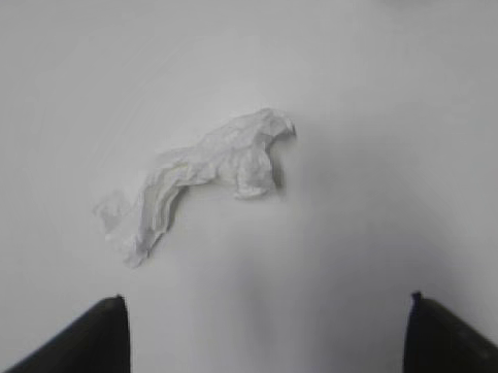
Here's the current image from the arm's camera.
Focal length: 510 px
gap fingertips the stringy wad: 5.5 inches.
